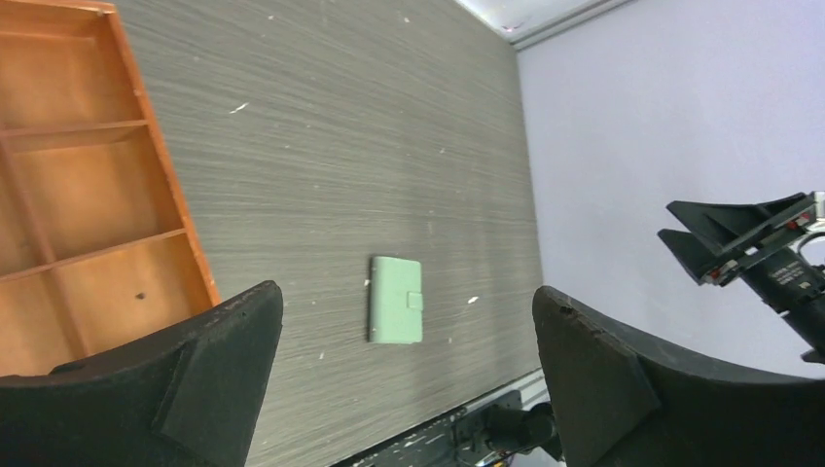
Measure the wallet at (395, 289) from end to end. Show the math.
True size ~ 10.4 cm
Opposite edges: (395, 258), (395, 343)
Size in the image = 343 - 258 = 85 px
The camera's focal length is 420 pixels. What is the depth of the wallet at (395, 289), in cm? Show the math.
Distance from the camera = focal length * true size / size in the image = 420 * 10.4 / 85 = 51.4 cm
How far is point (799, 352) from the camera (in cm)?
66.0
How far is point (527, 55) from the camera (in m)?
0.96
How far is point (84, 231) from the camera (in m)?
0.30
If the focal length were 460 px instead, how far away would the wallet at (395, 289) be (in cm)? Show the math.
Distance from the camera = focal length * true size / size in the image = 460 * 10.4 / 85 = 56.3 cm
